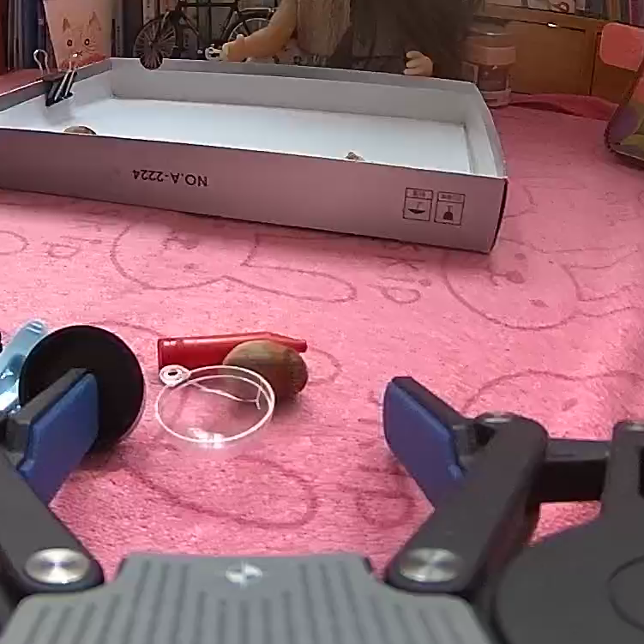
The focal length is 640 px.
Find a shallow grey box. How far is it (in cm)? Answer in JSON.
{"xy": [219, 189], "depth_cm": 29.7}
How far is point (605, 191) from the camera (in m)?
0.355
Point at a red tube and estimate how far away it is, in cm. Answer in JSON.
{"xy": [198, 348], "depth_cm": 19.4}
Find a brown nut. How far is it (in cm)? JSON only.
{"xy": [266, 365], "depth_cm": 17.9}
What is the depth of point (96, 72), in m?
0.511
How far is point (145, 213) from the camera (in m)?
0.307
